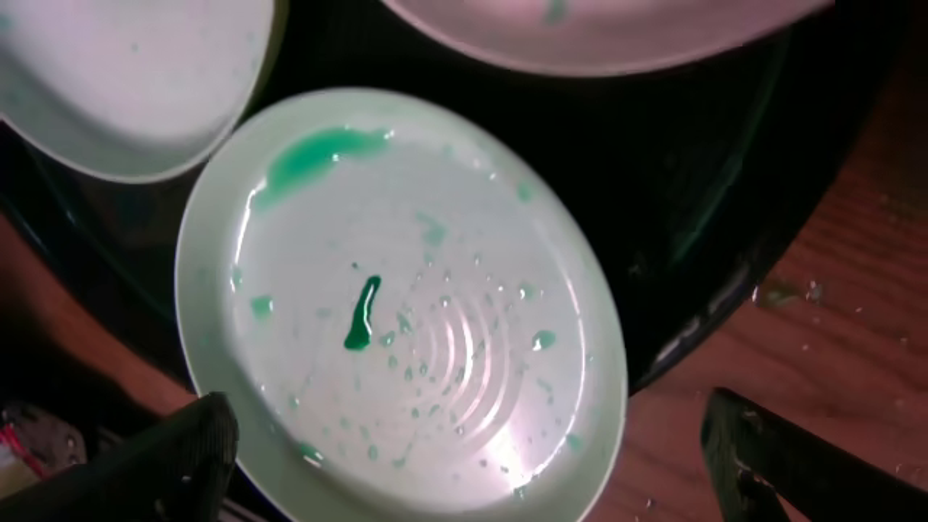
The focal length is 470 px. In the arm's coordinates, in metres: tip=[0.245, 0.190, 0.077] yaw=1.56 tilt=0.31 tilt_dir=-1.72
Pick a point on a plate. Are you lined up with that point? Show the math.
Plate: pixel (398, 318)
Spot straight below the gripper: (525, 285)
Gap right in the picture: about -0.050 m
Gap up in the picture: about -0.023 m
Picture right, in the arm's axes = (cos(yaw), sin(yaw)) = (cos(1.56), sin(1.56)) = (0.011, 1.000)
Picture up, in the arm's axes = (-sin(yaw), cos(yaw)) = (-1.000, 0.011)
Move = gap right * picture right + gap up * picture up = -0.050 * (0.011, 1.000) + (-0.023) * (-1.000, 0.011) = (0.022, -0.050) m
Goal = tip + move = (0.245, 0.190) + (0.022, -0.050) = (0.267, 0.140) m
Distance to move = sqrt(0.022^2 + (-0.050)^2) = 0.055 m
Lined up (within 0.02 m)? 0.055 >= 0.02, so no
